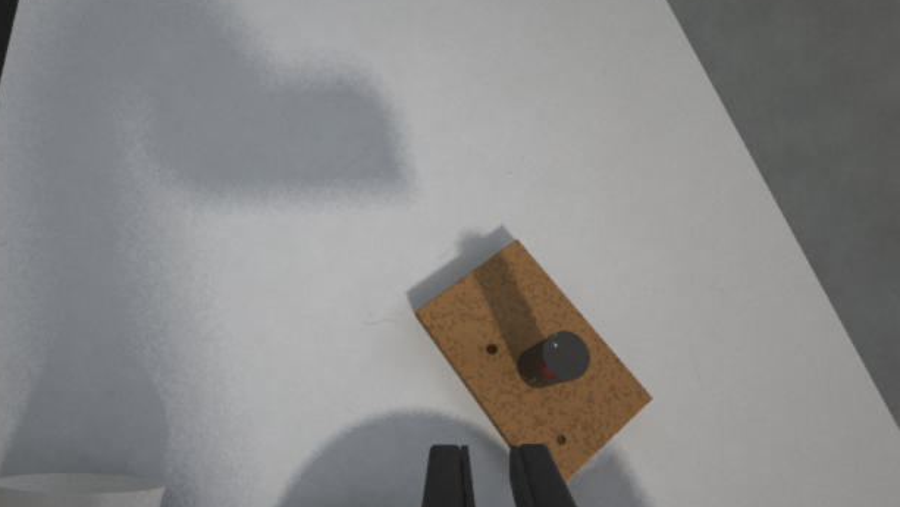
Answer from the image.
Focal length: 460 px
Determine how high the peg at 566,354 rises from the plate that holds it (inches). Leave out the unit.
2

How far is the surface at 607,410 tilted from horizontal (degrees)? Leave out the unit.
0

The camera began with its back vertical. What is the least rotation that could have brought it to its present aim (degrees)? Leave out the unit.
70

